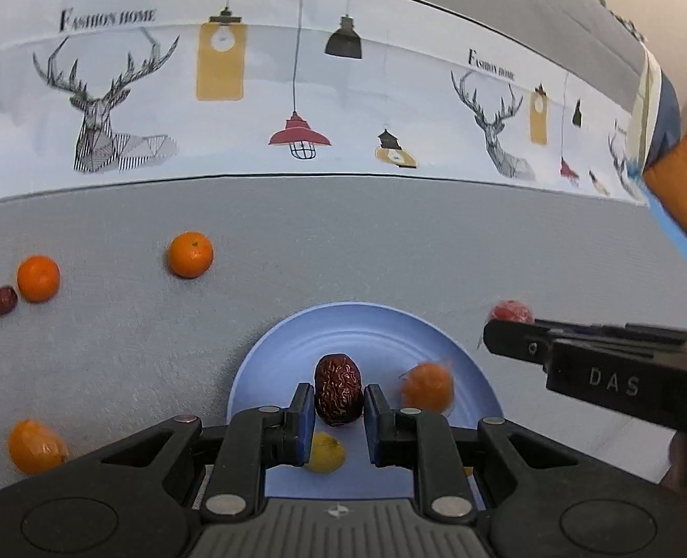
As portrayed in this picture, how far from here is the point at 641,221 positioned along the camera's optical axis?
779 millimetres

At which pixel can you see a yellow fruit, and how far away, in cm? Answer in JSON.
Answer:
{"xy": [326, 451], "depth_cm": 21.2}

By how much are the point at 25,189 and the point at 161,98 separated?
19.7cm

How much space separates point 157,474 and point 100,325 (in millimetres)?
230

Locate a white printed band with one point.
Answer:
(301, 84)

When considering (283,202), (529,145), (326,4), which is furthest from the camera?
(529,145)

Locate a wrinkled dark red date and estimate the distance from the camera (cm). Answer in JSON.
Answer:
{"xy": [337, 389], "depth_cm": 14.1}

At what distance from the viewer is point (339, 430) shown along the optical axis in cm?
24.5

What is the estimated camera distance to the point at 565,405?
0.32 metres

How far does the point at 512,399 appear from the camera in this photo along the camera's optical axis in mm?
306

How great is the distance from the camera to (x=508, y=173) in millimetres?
618

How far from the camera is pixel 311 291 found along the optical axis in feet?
1.07

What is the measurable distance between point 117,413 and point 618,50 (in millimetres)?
1228

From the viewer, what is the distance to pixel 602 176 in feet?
2.70

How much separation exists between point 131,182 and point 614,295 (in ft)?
2.18

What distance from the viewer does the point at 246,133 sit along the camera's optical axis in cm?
44.0

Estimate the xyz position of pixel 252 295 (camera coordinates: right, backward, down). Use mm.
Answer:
(-74, -306, 13)

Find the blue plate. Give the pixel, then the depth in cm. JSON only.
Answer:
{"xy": [295, 347], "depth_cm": 27.0}

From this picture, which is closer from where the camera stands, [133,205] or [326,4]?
[133,205]

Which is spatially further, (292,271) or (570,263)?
(570,263)

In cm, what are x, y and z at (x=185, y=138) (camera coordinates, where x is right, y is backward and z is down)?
(-18.7, -40.7, -16.9)
